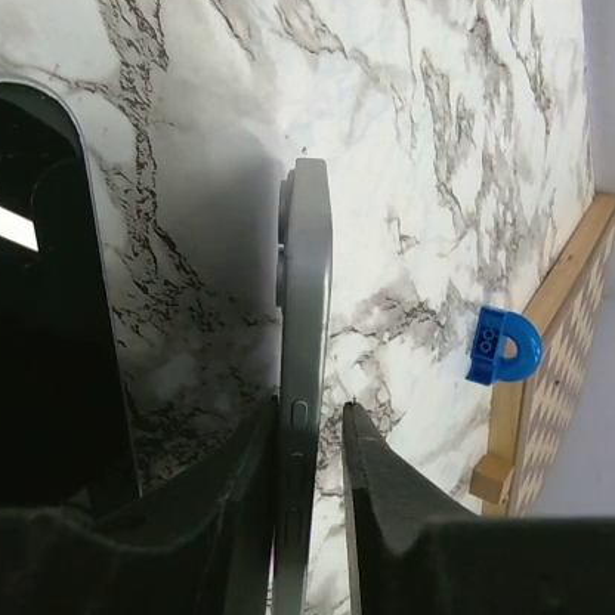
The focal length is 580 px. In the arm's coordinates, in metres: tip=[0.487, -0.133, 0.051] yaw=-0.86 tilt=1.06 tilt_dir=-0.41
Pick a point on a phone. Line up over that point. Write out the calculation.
Phone: at (305, 265)
Going straight down, the gripper lands at: (221, 382)
Offset right in the image ≈ -0.023 m (measured in the arm's xy plane; from this camera angle, the point appears right of the landing spot)
Offset up in the image ≈ 0.050 m
Image right, in the arm's axes = (cos(yaw), sin(yaw)) = (cos(-0.86), sin(-0.86)) = (0.652, -0.758)
Image up, in the arm's axes = (-sin(yaw), cos(yaw)) = (0.758, 0.652)
Move = offset right · image right + offset up · image up = -0.023 · (0.652, -0.758) + 0.050 · (0.758, 0.652) = (0.023, 0.050) m
Goal = tip + move = (0.487, -0.133) + (0.023, 0.050) = (0.510, -0.083) m
Length of the move = √(0.023² + 0.050²) = 0.055 m
Lined up before moving (within 0.02 m)? 0.055 ≥ 0.02, so no
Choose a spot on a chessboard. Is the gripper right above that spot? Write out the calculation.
Chessboard: at (531, 410)
Going straight down, the gripper lands at: (221, 382)
Offset right in the image ≈ 0.306 m
Offset up in the image ≈ -0.179 m
Image right, in the arm's axes = (cos(yaw), sin(yaw)) = (cos(-0.86), sin(-0.86)) = (0.652, -0.758)
Image up, in the arm's axes = (-sin(yaw), cos(yaw)) = (0.758, 0.652)
Move = offset right · image right + offset up · image up = 0.306 · (0.652, -0.758) + (-0.179) · (0.758, 0.652) = (0.064, -0.349) m
Goal = tip + move = (0.487, -0.133) + (0.064, -0.349) = (0.551, -0.482) m
Length of the move = √(0.064² + (-0.349)²) = 0.355 m
Lined up (within 0.02 m)? 0.355 ≥ 0.02, so no
